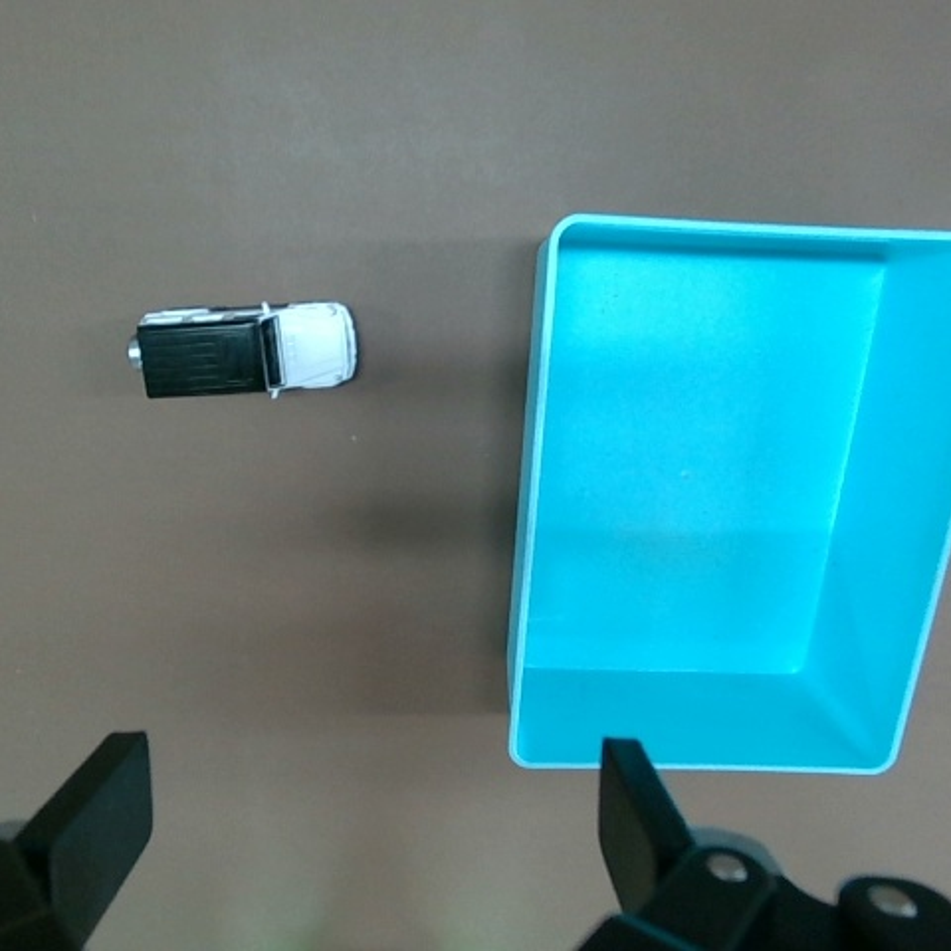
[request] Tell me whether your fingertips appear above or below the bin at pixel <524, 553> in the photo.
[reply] Below.
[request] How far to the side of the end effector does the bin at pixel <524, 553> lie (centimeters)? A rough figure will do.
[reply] Right by 7 cm.
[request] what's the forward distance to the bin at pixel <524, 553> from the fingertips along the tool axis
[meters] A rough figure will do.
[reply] 0.28 m.
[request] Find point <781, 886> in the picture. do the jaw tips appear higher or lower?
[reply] Higher.
